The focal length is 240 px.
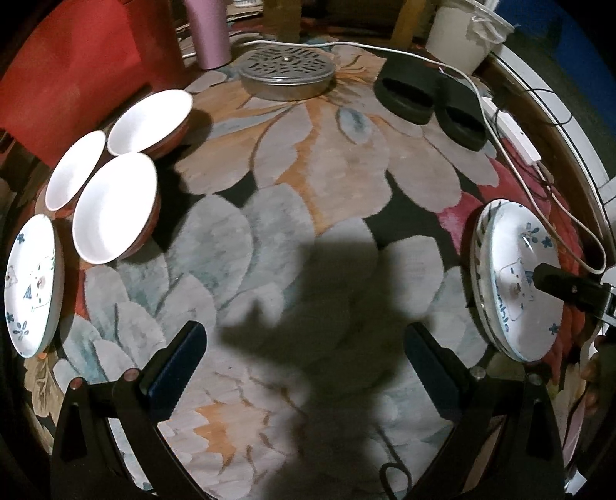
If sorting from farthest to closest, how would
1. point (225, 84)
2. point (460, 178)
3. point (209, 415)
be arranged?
1. point (225, 84)
2. point (460, 178)
3. point (209, 415)

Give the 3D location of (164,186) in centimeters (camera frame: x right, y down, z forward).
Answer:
(-15.3, -7.5, 21.6)

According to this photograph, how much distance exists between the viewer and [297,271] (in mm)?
200

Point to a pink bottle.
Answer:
(207, 30)

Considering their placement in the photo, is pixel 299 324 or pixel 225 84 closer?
pixel 299 324

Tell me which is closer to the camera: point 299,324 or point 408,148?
point 299,324

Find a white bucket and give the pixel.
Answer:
[465, 34]

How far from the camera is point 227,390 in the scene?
0.17m

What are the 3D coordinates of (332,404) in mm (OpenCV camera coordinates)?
(21, 123, 168)

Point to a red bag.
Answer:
(65,65)

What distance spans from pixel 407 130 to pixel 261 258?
25.6 centimetres

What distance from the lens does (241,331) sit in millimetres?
181

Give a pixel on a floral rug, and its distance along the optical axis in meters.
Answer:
(308, 173), 0.232 meters

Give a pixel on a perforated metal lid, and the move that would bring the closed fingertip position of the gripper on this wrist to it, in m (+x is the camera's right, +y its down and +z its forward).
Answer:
(286, 71), offset (-0.026, -0.274, 0.108)

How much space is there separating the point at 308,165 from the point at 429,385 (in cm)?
22.1

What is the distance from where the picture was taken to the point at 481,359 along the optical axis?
18.6 cm

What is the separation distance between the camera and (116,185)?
17.7cm

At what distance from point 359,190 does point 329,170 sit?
0.124ft

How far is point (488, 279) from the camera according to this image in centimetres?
16.9

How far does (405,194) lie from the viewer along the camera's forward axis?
23.5 cm

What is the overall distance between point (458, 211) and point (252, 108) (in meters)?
0.29

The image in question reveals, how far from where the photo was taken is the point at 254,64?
244 mm

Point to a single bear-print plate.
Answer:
(32, 284)
